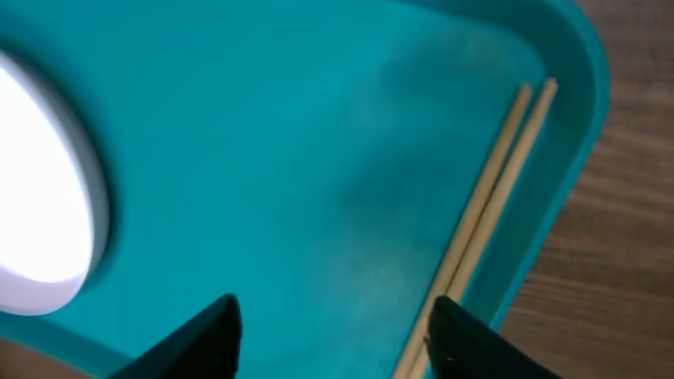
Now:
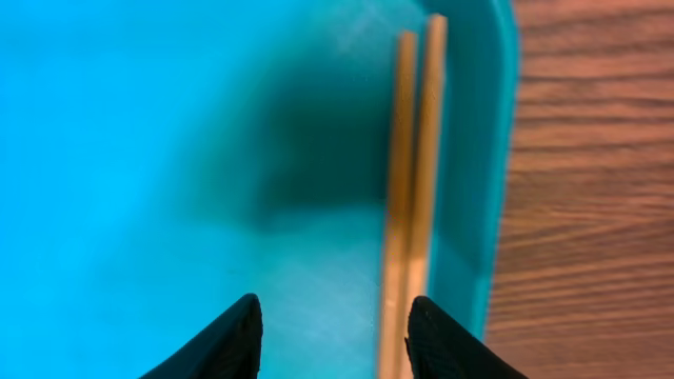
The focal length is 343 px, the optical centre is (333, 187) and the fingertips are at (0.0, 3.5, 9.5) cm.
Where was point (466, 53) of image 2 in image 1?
[564, 112]
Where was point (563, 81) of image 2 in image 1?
[633, 143]
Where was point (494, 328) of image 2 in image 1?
[516, 311]
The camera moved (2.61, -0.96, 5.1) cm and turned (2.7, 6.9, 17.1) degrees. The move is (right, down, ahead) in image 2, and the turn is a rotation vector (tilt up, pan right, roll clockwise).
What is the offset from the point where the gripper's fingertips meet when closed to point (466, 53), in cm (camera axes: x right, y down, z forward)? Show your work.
Match in image 1: (564, 112)
Lens distortion: small
Corrected for the turn = (564, 112) rotated by (-2.7, -6.9, -17.1) degrees = (480, 79)
Parallax in y = 79 - 53 = 26 px
Pixels from centre = 79 - 187 = -108 px
Depth = (focal length * move down - pixels from centre * move ahead) / parallax = (343 * (-0.96) - (-108) * 5.1) / 26 = (-329.28 - (-550.8)) / 26 = 221.52 / 26 = 8.5 cm
Right of the camera = (x - centre x) * depth / focal length = (466 - 333) * 8.5 / 343 = 3.3 cm
Down from the camera = (y - centre y) * depth / focal length = (53 - 187) * 8.5 / 343 = -3.3 cm
From the fingertips = (right, down, depth) - fingertips = (3.3, -3.3, 8.5) - (0.0, 3.5, 9.5) = (3.3, -6.8, -1.0) cm
Would the fingertips close on that exact spot? no
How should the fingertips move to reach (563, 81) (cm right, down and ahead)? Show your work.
Match in image 1: (633, 143)
Lens distortion: small
Corrected for the turn = (633, 143) rotated by (-2.7, -6.9, -17.1) degrees = (544, 90)
Parallax in x = 544 - 563 = -19 px
Pixels from centre = 544 - 333 = 211 px
Depth = (focal length * move right - pixels from centre * move ahead) / parallax = (343 * 2.61 - 211 * 5.1) / (-19) = (895.23 - 1076.1) / (-19) = -180.87 / (-19) = 9.5 cm
Right of the camera = (x - centre x) * depth / focal length = (563 - 333) * 9.5 / 343 = 6.4 cm
Down from the camera = (y - centre y) * depth / focal length = (81 - 187) * 9.5 / 343 = -2.9 cm
From the fingertips = (right, down, depth) - fingertips = (6.4, -2.9, 9.5) - (0.0, 3.5, 9.5) = (6.4, -6.4, 0.0) cm
Would the fingertips close on that exact spot? no
